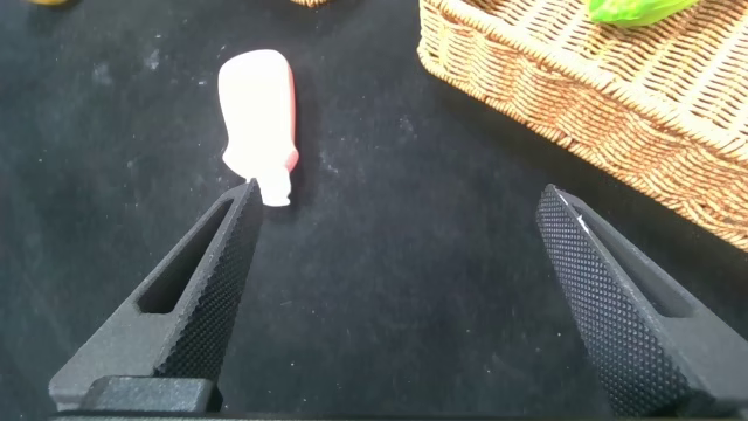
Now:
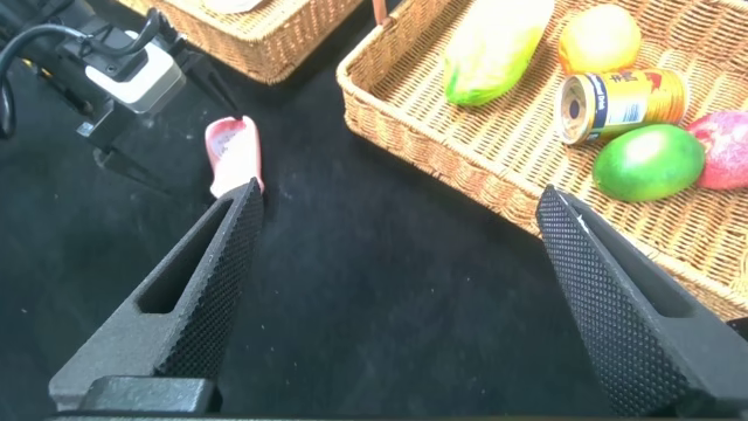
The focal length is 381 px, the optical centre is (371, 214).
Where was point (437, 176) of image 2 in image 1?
[567, 144]
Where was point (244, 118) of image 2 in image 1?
[273, 53]
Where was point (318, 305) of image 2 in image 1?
[374, 340]
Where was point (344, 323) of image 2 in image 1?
[413, 372]
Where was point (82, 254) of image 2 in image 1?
[66, 239]
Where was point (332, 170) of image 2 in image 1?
[399, 130]
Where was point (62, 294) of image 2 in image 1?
[40, 292]
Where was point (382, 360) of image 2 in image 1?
out of view
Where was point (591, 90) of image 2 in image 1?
out of view
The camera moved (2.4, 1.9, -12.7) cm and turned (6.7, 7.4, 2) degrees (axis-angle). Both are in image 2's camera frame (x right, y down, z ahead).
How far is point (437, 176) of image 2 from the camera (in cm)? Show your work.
Match in image 1: (567, 144)
Lens distortion: small
With the camera's turn undone = (567, 144) rotated by (-6.7, -7.4, -2) degrees = (504, 186)
Parallax in x = 504 - 437 = 67 px
Pixels from centre = 504 - 371 = 133 px
Depth = (focal length * move right - pixels from centre * move ahead) / parallax = (381 * 2.4 - 133 * (-12.7)) / 67 = (914.4 - (-1689.1)) / 67 = 2603.5 / 67 = 38.9 cm
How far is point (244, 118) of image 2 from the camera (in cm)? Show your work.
Match in image 1: (273, 53)
Lens distortion: small
With the camera's turn undone = (273, 53) rotated by (-6.7, -7.4, -2) degrees = (219, 102)
Parallax in x = 219 - 244 = -25 px
Pixels from centre = 219 - 371 = -152 px
Depth = (focal length * move right - pixels from centre * move ahead) / parallax = (381 * 2.4 - (-152) * (-12.7)) / (-25) = (914.4 - 1930.4) / (-25) = -1016 / (-25) = 40.6 cm
